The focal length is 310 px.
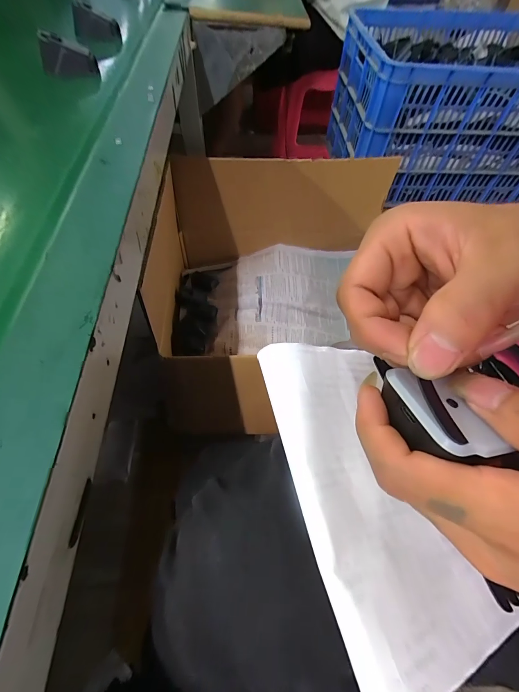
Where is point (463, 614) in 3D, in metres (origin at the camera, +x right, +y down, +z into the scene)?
(0.097, 0.128, 0.148)

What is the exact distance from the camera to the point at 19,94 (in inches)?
27.21

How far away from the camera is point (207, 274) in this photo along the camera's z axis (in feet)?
2.539

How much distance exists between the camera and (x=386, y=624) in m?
0.127

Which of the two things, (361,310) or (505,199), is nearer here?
(361,310)

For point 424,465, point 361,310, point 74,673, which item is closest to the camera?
point 424,465

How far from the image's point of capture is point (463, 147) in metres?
0.712

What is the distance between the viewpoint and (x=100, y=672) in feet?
2.041

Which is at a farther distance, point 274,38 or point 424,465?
point 274,38

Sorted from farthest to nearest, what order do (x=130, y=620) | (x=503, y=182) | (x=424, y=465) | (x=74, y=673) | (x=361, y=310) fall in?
(x=503, y=182), (x=130, y=620), (x=74, y=673), (x=361, y=310), (x=424, y=465)

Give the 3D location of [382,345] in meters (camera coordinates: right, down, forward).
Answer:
(0.051, 0.000, 0.129)

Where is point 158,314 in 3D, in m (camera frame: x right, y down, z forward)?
(-0.291, -0.092, 0.897)

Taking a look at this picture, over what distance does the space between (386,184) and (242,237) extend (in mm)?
349

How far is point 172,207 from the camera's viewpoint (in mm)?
711

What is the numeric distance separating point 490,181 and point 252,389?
815 mm

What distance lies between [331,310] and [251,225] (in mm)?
283

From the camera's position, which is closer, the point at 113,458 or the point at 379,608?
the point at 379,608

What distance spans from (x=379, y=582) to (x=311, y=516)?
0.040 m

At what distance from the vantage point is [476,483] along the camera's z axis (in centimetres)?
10.7

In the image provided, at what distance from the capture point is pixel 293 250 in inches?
31.56

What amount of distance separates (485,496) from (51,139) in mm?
894

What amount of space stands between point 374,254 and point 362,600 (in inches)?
5.79

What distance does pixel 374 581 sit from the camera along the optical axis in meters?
0.137
